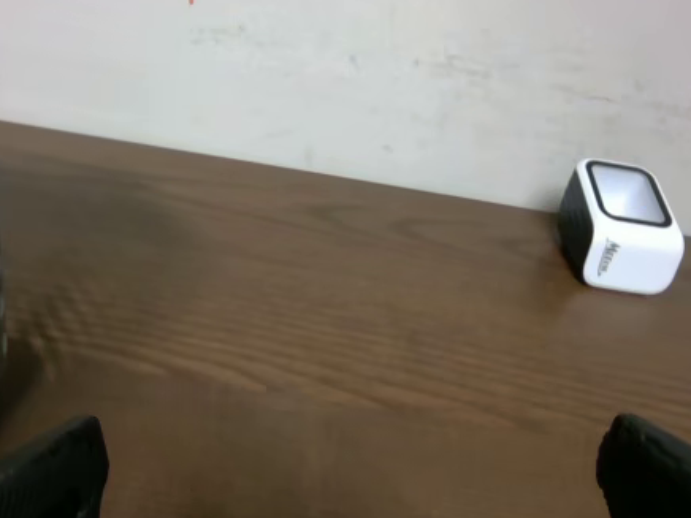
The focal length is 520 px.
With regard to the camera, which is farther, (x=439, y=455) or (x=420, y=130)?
(x=420, y=130)

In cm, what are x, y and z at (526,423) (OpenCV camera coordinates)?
(11.6, 10.6, 32.8)

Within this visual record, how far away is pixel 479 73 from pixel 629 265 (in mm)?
248

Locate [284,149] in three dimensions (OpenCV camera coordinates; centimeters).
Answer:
(-7.2, -12.8, 60.6)

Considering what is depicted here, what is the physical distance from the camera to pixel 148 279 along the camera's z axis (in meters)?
0.393

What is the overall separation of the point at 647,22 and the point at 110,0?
1.806 feet

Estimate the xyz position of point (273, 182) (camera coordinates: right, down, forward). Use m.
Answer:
(-0.080, -0.084, 0.572)

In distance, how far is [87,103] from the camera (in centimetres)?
59.2

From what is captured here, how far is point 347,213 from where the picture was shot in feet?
1.759

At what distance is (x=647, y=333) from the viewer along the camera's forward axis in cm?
43.4

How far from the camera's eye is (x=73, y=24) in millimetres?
549

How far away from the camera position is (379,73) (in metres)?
0.556

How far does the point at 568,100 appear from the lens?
21.96 inches

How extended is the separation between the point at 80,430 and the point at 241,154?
55.2 centimetres

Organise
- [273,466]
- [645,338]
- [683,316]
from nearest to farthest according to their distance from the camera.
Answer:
[273,466]
[645,338]
[683,316]

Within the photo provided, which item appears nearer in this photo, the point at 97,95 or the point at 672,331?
the point at 672,331

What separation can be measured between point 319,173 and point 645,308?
369 mm

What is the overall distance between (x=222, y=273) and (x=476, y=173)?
13.20 inches

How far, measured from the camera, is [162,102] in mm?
585

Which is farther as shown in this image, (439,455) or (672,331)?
(672,331)

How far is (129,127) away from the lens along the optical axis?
1.979 ft

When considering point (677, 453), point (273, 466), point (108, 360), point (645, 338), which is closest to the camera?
point (677, 453)

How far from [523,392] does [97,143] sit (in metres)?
0.523
